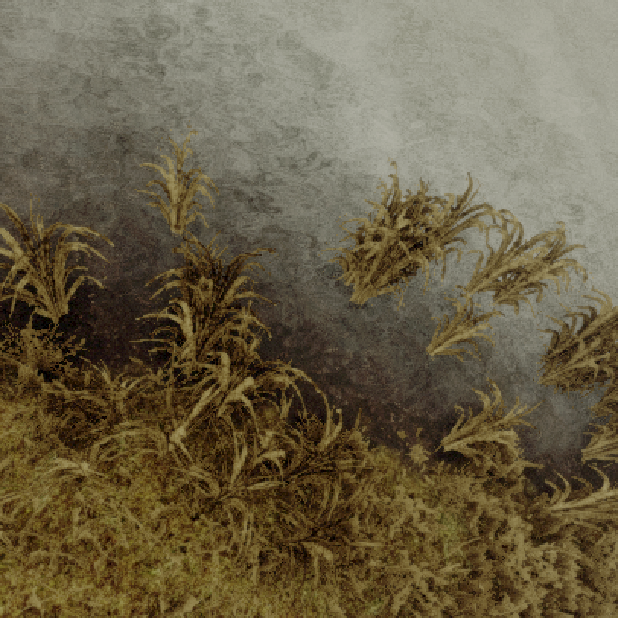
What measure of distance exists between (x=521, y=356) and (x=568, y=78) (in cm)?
773

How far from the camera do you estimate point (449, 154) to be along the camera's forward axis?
27.0ft

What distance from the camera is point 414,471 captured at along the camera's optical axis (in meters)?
5.43

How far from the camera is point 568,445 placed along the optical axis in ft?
20.3

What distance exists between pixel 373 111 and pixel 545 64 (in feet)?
17.8

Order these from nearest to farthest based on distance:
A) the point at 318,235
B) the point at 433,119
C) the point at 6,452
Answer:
the point at 6,452 → the point at 318,235 → the point at 433,119

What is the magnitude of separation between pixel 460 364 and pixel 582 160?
6.00 metres

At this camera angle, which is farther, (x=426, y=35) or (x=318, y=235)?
(x=426, y=35)

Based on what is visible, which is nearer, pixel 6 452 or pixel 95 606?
pixel 95 606

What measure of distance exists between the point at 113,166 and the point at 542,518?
21.8 ft

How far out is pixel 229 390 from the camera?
4310 mm

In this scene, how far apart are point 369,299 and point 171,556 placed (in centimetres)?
364

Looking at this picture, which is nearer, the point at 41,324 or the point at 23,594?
the point at 23,594

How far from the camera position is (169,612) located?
4.18 metres

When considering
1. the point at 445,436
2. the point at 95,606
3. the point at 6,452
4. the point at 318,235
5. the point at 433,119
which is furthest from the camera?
the point at 433,119

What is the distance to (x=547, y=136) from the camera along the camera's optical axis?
9416 millimetres

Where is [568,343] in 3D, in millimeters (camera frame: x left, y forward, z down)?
(-3493, 6237, 462)

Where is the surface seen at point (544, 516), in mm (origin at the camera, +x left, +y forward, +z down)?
(-2782, 5478, 2448)

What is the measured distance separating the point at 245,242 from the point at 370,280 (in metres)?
1.65

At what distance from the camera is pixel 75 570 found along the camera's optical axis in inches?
167

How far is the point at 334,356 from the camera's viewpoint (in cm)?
580

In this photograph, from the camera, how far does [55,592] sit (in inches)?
163

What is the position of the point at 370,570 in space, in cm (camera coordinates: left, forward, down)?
(-63, 480, 261)
